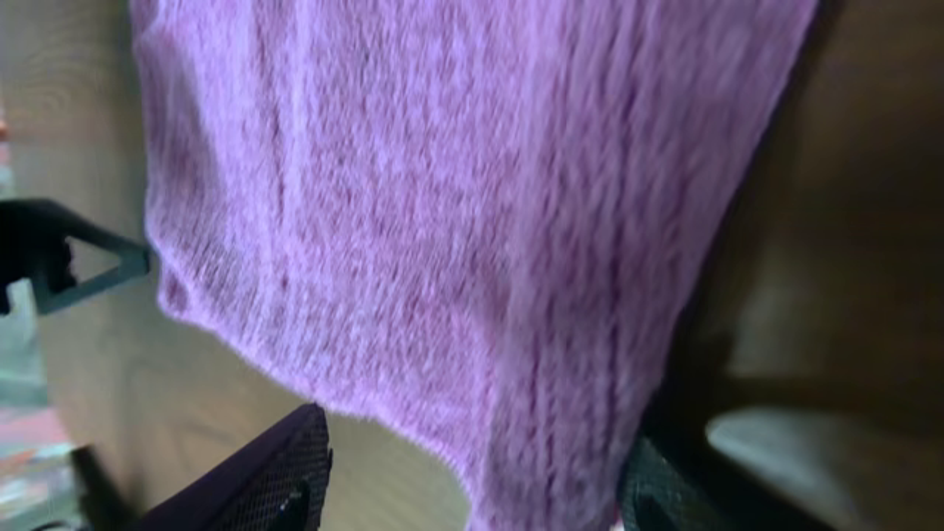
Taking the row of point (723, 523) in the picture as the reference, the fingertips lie above it.
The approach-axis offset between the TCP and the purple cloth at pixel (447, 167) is 4 centimetres.
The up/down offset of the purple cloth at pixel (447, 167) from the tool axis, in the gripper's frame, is 4 centimetres up.
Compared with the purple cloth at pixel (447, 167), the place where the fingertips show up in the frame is lower.
